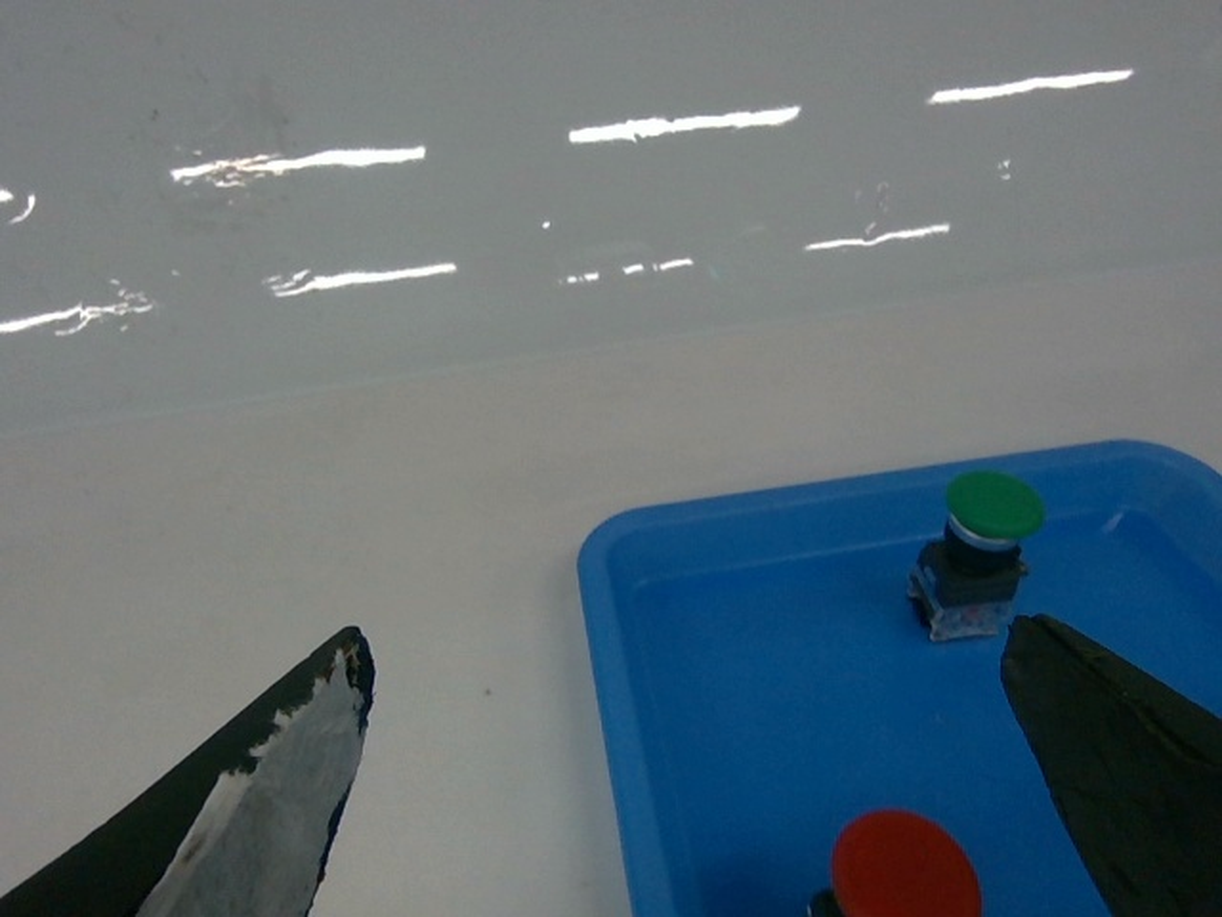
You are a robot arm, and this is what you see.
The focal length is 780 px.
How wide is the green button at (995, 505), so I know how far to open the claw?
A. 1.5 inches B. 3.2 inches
A. 1.5 inches
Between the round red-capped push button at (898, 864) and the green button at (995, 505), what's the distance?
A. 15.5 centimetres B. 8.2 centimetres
A. 15.5 centimetres
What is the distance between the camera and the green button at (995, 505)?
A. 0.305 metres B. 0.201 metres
A. 0.305 metres
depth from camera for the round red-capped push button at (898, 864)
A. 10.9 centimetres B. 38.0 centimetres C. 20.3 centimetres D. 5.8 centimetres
C. 20.3 centimetres
